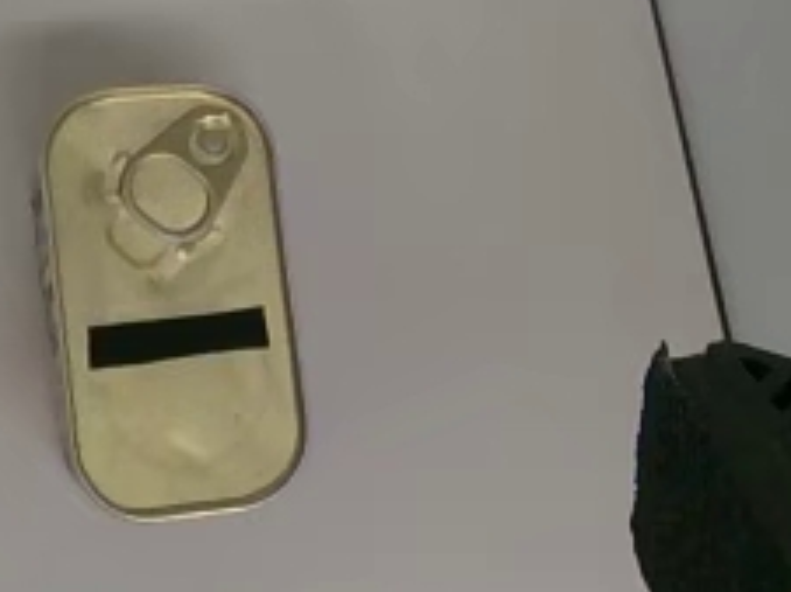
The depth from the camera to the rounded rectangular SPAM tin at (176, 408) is 0.32 m.
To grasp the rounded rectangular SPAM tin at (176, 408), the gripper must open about 0.06 m.
